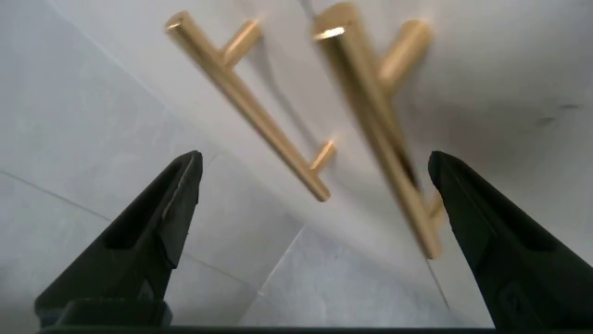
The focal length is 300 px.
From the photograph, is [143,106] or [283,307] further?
[283,307]

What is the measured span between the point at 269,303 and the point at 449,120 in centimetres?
80.2

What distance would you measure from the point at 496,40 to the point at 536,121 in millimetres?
33

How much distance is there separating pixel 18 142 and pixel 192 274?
1.237 feet

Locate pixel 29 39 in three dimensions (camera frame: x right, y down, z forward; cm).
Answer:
(-32.1, -15.1, 36.3)

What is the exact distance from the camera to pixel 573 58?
7.7 centimetres

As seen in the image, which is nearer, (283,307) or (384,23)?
(384,23)

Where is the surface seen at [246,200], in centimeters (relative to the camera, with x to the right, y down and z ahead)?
(-10.4, 7.6, 65.0)

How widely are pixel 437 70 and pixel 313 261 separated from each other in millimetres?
765

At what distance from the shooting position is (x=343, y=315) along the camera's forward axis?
0.707m

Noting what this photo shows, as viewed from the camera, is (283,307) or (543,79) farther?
(283,307)

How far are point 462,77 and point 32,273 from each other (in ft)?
1.951

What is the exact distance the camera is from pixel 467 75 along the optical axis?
10.1 centimetres

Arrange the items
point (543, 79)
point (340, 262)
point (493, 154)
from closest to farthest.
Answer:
1. point (543, 79)
2. point (493, 154)
3. point (340, 262)

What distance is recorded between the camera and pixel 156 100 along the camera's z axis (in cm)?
47.8

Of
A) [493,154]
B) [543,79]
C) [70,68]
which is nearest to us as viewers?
[543,79]

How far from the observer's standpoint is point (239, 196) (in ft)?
2.079

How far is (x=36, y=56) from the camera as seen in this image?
1.221 ft

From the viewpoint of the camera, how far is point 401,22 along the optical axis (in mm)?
101

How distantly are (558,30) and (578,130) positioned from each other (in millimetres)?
37

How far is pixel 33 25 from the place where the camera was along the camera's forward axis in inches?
14.25

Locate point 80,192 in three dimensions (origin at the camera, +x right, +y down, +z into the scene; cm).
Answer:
(-32.3, 4.1, 45.1)

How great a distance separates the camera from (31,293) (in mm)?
456
